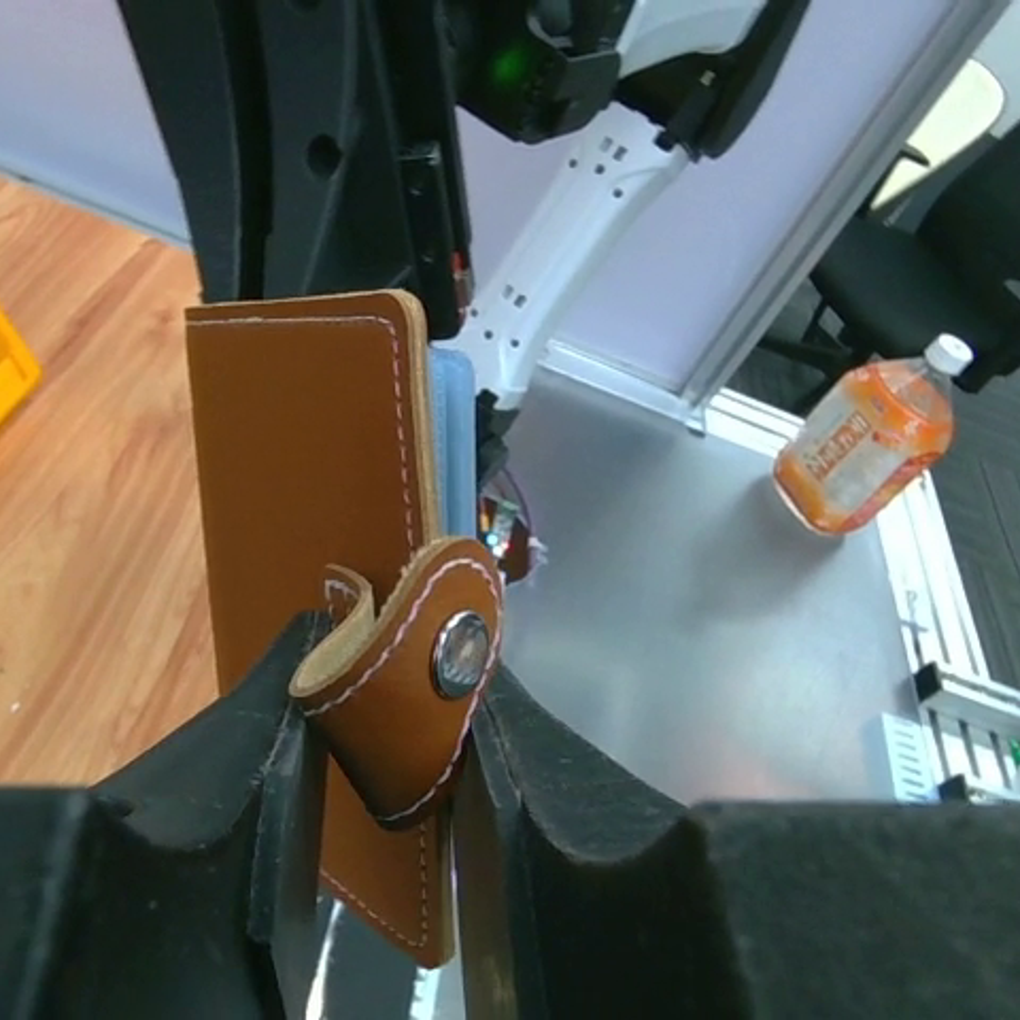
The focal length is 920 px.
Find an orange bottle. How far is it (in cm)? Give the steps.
Location: (874, 436)
Edge pixels: (790, 508), (967, 349)
Apparent span = √((967 − 790)² + (508 − 349)²) = 238 px
Actual span ≈ 20.0 cm
Depth = focal length × actual span / apparent span = 920 × 20.0 / 238 = 77.3 cm
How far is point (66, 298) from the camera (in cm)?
76.9
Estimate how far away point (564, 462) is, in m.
0.834
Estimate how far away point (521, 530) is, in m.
0.752
